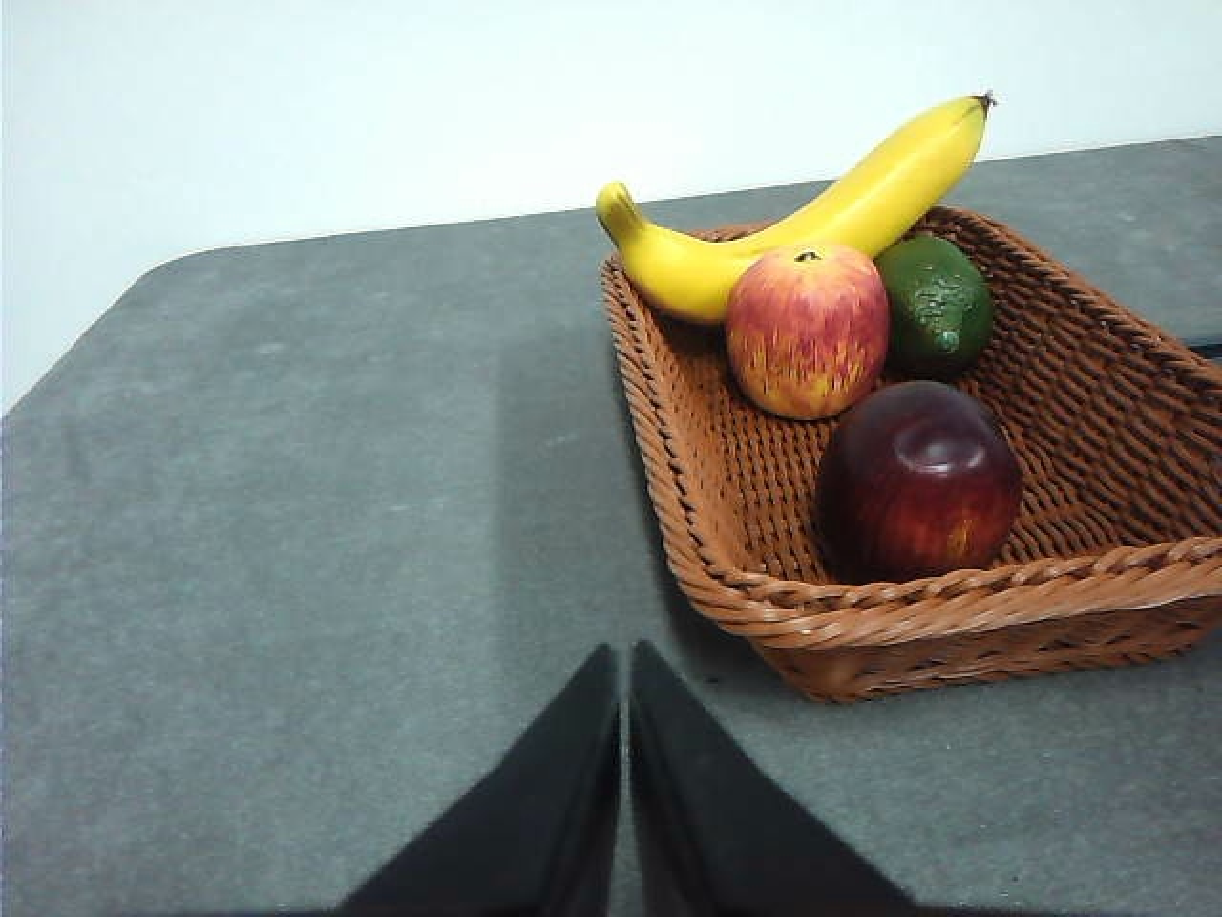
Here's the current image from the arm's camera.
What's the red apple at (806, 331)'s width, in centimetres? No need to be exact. 7 centimetres
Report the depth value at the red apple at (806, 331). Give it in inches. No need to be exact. 14 inches
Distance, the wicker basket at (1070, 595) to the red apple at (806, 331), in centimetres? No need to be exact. 16 centimetres
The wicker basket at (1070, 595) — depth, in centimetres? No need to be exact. 21 centimetres
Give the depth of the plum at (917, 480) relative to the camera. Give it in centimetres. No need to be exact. 26 centimetres
